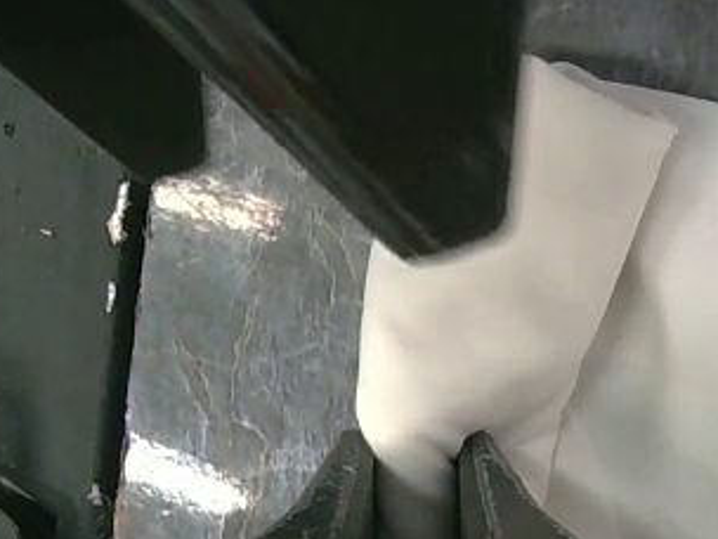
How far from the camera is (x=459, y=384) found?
134 mm

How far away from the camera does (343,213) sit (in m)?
0.171

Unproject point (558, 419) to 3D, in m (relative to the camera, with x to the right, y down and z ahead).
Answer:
(0.031, 0.023, 0.141)

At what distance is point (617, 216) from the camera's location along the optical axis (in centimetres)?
13.1

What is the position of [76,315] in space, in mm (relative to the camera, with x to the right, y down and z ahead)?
(-62, 11, 209)

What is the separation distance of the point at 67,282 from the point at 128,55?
0.293 ft

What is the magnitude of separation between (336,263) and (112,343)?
6.1 cm

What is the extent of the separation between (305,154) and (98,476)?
150 mm

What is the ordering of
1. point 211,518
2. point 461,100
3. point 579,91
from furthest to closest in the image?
point 211,518, point 579,91, point 461,100

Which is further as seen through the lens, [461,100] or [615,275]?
[615,275]

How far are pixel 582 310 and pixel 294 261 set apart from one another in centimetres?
6.3

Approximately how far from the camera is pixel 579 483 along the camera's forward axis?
0.143 metres

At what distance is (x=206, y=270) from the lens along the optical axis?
189 mm

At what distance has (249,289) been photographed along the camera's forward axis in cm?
18.4

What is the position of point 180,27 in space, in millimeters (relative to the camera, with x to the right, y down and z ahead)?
(-13, -18, 73)

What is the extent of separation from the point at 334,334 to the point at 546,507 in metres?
0.051

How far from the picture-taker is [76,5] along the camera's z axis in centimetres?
12.7

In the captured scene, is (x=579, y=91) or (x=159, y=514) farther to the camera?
(x=159, y=514)

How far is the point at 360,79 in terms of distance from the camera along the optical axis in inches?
3.05

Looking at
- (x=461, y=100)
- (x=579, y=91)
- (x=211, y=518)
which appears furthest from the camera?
(x=211, y=518)

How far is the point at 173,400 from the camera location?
0.197 meters

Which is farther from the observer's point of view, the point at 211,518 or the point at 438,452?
the point at 211,518
